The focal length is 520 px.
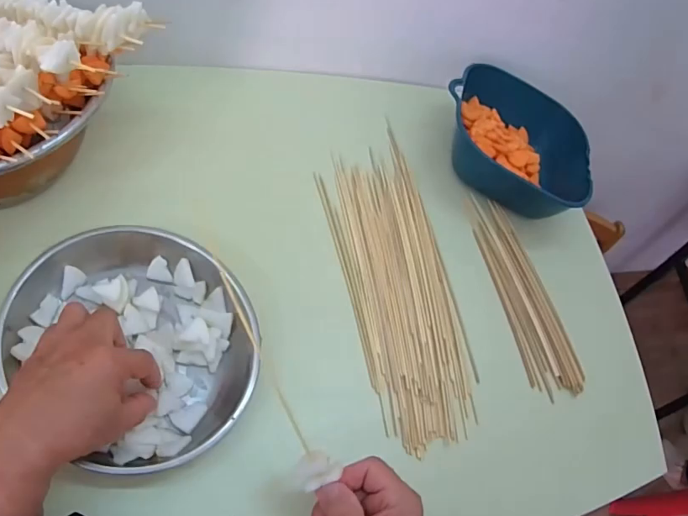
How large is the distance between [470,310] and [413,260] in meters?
0.139

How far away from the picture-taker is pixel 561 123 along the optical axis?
66.9 cm

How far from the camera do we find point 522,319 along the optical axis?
55.7 centimetres

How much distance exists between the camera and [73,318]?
33.8 cm

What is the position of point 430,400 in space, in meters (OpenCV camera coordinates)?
(0.084, 0.131, 0.469)

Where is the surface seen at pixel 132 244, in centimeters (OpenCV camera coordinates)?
(-20.0, -1.3, 46.4)

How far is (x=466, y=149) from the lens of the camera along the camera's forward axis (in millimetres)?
596

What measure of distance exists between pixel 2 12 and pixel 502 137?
0.595 metres

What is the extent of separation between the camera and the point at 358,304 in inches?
19.71

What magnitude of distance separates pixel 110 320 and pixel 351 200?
0.298 meters

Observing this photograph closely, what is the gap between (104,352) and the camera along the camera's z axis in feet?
1.009

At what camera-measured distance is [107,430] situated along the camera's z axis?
30.2cm

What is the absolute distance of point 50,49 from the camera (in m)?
0.311

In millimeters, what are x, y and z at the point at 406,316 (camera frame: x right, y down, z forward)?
(62, 57, 508)

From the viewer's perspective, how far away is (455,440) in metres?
0.464
